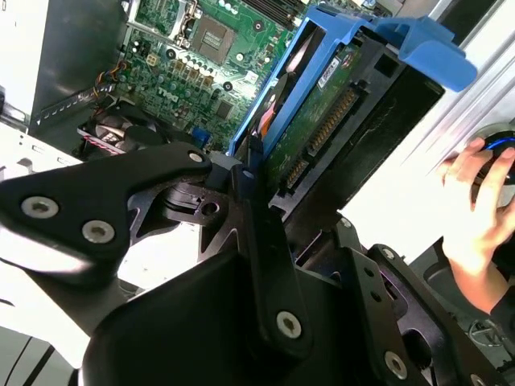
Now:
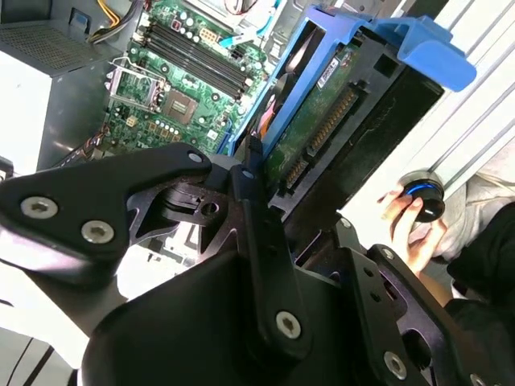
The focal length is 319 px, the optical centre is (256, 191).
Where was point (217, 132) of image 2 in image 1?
[258, 73]
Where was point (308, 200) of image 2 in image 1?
moved
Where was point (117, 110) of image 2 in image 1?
[136, 45]
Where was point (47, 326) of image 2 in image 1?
on the gripper
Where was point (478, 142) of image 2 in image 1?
out of view
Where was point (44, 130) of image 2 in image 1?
[46, 41]
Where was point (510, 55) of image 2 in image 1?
out of view
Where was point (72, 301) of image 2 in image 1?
on the gripper
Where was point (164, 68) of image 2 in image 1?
out of view
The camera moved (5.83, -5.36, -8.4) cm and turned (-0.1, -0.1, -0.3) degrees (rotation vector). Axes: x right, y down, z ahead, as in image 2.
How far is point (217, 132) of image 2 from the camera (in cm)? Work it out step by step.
Same point in image 1: (258, 73)
Lens distortion: small
Corrected for the turn = (258, 73) rotated by (0.1, 0.1, 0.3) degrees = (259, 72)
Shift in y = 72 - 132 = -60 px
Pixels from centre = 72 - 191 = -119 px
Depth = (focal length * move down - pixels from centre * move ahead) / shift = (319 * (-5.36) - (-119) * (-8.4)) / (-60) = (-1709.84 - 999.6) / (-60) = -2709.44 / (-60) = 45.2 cm
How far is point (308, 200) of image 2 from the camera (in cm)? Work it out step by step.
Same point in image 1: it moved, so can't triangulate
Estimated depth ≈ 12.3 cm
